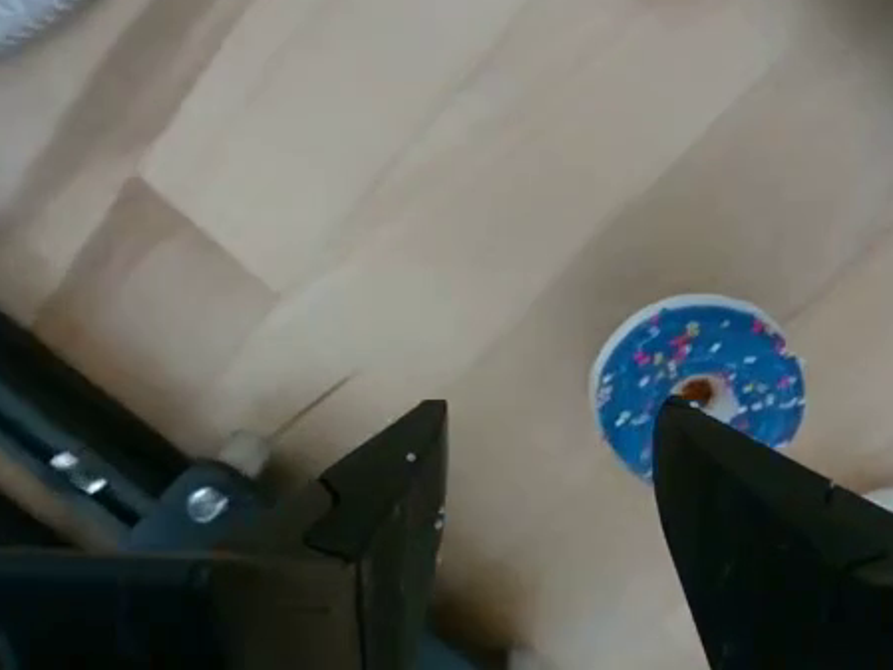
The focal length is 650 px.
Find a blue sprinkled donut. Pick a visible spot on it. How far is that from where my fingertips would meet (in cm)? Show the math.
Where the fingertips would meet: pixel (532, 431), depth ≈ 11.0 cm
Blue sprinkled donut: pixel (699, 350), depth ≈ 14.7 cm
Ahead = object depth - fingertip depth = 14.7 - 11.0 = 3.7 cm
Right of the fingertips ≈ 4.1 cm
Down from the fingertips ≈ -1.2 cm
Distance = √(ahead² + right² + down²) = √(3.7² + 4.1² + (-1.2)²) = 5.7 cm
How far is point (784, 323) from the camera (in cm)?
15.5
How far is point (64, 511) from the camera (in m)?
0.195
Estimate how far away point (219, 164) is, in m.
0.155
